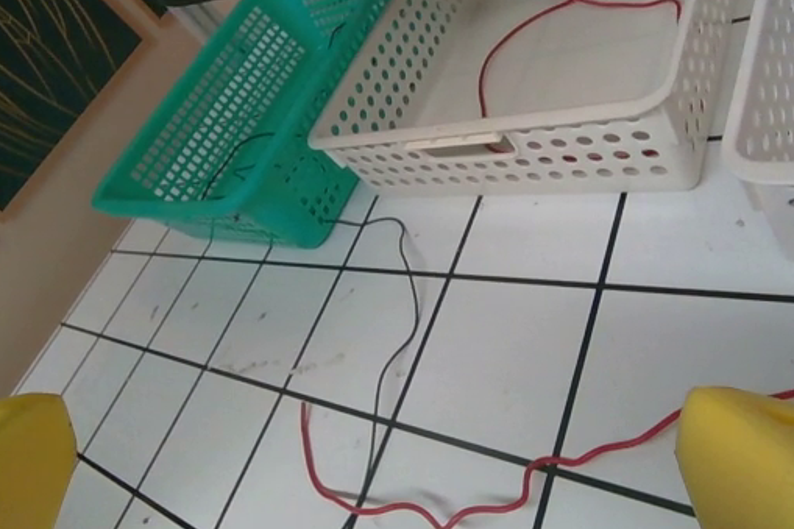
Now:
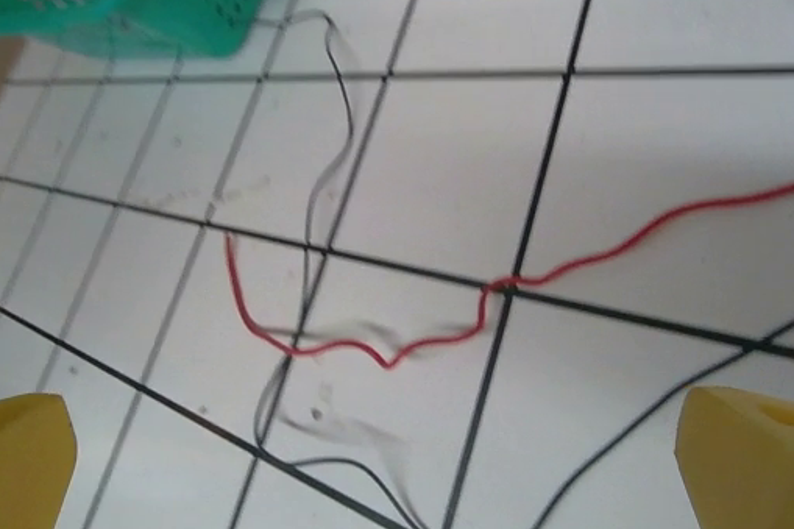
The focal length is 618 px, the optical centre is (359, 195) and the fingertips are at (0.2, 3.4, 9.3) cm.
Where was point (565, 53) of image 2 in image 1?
[598, 269]
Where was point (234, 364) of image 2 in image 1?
[301, 522]
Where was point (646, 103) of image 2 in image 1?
[664, 315]
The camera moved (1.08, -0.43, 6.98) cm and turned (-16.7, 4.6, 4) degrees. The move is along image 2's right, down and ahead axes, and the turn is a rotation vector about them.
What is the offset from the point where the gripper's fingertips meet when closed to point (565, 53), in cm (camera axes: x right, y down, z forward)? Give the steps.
Match in image 1: (598, 269)
Lens distortion: small
With the camera's turn undone = (598, 269) rotated by (16.7, -4.6, -4) degrees = (543, 73)
Shift in x = 543 − 565 = -22 px
Pixels from centre = 543 − 359 = 184 px
Depth = (focal length × move right − pixels from centre × move ahead) / shift = (618 × 1.08 − 184 × 6.98) / (-22) = (667.44 − 1284.32) / (-22) = -616.88 / (-22) = 28.0 cm
Right of the camera = (x − centre x) × depth / focal length = (565 − 359) × 28.0 / 618 = 9.3 cm
Down from the camera = (y − centre y) × depth / focal length = (53 − 195) × 28.0 / 618 = -6.4 cm
Offset = (right, down, depth) − fingertips = (9.3, -6.4, 28.0) − (0.2, 3.4, 9.3) = (9.1, -9.8, 18.7) cm
Between the fingers? no
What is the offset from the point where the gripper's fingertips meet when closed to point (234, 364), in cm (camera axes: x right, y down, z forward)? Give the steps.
Match in image 1: (301, 522)
Lens distortion: small
With the camera's turn undone = (301, 522) rotated by (16.7, -4.6, -4) degrees = (274, 324)
Shift in x = 274 − 234 = 40 px
Pixels from centre = 274 − 359 = -85 px
Depth = (focal length × move right − pixels from centre × move ahead) / shift = (618 × 1.08 − (-85) × 6.98) / 40 = (667.44 − (-593.3)) / 40 = 1260.74 / 40 = 31.5 cm
Right of the camera = (x − centre x) × depth / focal length = (234 − 359) × 31.5 / 618 = -6.4 cm
Down from the camera = (y − centre y) × depth / focal length = (364 − 195) × 31.5 / 618 = 8.6 cm
Offset = (right, down, depth) − fingertips = (-6.4, 8.6, 31.5) − (0.2, 3.4, 9.3) = (-6.6, 5.2, 22.2) cm
Between the fingers? no
